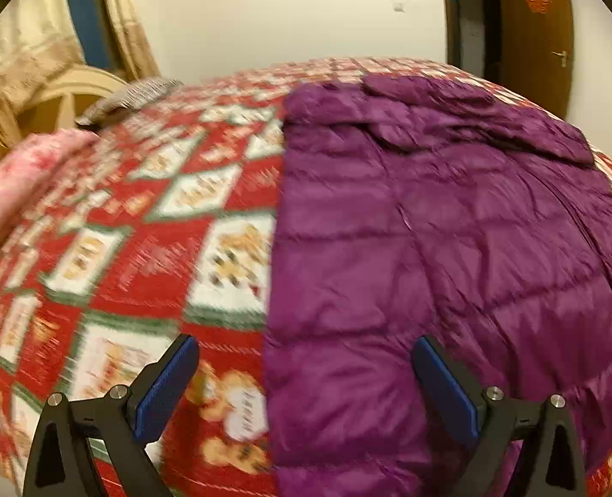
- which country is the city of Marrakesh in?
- Morocco
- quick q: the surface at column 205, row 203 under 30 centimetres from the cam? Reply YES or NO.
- YES
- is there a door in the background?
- yes, a brown one
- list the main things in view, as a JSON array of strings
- ["purple quilted item", "red patterned blanket", "bed", "pillow", "pink fabric", "curtain", "door", "wall", "gripper fingers"]
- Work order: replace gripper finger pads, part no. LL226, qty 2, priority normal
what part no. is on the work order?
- LL226
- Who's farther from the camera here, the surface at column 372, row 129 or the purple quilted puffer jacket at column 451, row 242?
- the surface at column 372, row 129
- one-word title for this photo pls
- Bedroom
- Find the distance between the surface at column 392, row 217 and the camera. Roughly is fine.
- approximately 16 centimetres
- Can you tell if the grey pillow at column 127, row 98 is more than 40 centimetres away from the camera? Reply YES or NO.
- YES
